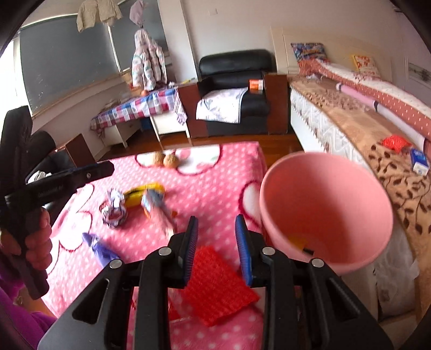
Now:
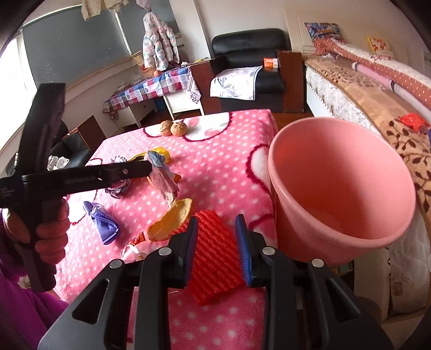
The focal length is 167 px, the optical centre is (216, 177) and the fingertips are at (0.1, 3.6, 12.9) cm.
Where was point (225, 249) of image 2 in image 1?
[226, 281]
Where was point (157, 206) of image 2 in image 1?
[157, 240]
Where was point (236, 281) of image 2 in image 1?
[238, 306]
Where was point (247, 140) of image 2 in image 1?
[238, 176]
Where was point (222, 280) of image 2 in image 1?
[226, 306]
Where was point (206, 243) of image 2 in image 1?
[208, 276]
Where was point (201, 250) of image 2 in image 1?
[205, 282]
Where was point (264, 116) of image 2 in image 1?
[252, 150]
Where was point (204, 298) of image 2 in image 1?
[210, 321]
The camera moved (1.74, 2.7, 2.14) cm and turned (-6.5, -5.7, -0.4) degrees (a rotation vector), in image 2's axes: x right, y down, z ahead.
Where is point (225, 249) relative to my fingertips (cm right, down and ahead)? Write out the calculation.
In image 1: (226, 281)
Lens distortion: large, but it mostly cancels out here
Without the rotation = (226, 281) rotated by (6.5, 5.7, 0.4) degrees = (241, 257)
Parallax in x = 241 - 225 = 16 px
Pixels from centre = 241 - 216 = 25 px
Depth = (focal length * move right - pixels from centre * move ahead) / parallax = (167 * 1.74 - 25 * 2.14) / 16 = (290.58 - 53.5) / 16 = 237.08 / 16 = 14.8 cm
Right of the camera: about 0.8 cm
Down from the camera: about 6.9 cm
From the fingertips = (right, down, depth) - fingertips = (0.8, 6.9, 14.8) - (0.1, 3.6, 12.9) = (0.7, 3.3, 1.9) cm
Would closing now pinch that exact spot? no
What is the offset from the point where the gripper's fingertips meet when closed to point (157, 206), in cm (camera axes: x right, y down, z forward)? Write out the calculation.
In image 1: (157, 240)
Lens distortion: too large to triangulate
Depth by eye: about 22.8 cm
Right of the camera: about -8.5 cm
Down from the camera: about 4.2 cm
From the fingertips = (right, down, depth) - fingertips = (-8.5, 4.2, 22.8) - (0.1, 3.6, 12.9) = (-8.6, 0.6, 9.9) cm
Would closing now pinch that exact spot? no
